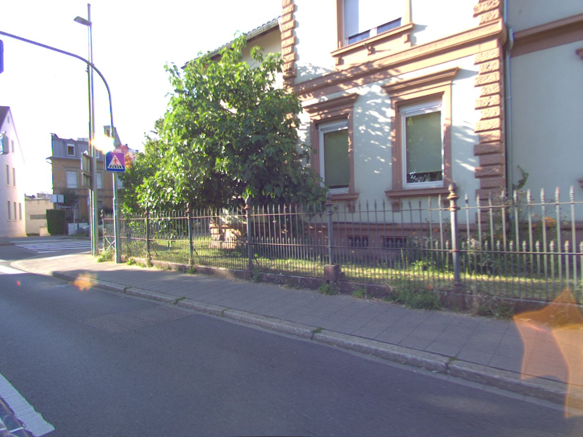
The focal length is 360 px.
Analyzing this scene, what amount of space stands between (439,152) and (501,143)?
4.52ft

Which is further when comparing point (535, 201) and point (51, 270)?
point (51, 270)

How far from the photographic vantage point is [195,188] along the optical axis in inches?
355

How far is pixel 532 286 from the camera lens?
5.47 metres

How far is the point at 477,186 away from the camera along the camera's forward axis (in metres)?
7.86

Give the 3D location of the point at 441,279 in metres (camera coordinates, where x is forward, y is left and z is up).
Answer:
(6.20, -2.50, -1.00)

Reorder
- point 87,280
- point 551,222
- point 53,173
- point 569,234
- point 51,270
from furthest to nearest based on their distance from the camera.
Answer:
point 53,173 → point 51,270 → point 87,280 → point 569,234 → point 551,222

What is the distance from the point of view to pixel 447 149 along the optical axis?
8242 mm

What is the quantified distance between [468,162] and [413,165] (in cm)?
138

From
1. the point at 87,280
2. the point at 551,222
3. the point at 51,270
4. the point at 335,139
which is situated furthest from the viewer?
the point at 51,270

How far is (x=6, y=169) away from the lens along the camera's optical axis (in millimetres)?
36043

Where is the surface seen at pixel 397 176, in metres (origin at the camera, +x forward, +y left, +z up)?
(8.93, -2.55, 0.99)

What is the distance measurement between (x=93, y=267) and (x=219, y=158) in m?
6.02

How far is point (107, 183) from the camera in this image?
136 feet

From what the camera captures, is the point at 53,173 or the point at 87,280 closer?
the point at 87,280

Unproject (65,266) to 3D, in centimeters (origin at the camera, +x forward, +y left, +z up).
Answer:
(1209, 774, -160)

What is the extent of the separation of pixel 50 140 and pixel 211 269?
38540 mm

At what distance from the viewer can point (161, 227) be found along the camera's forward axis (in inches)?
412

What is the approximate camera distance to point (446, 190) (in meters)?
8.09

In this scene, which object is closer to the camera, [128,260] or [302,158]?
[302,158]

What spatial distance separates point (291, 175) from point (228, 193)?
1.80 metres

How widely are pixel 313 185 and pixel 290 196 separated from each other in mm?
600

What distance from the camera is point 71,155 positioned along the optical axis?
38926 millimetres
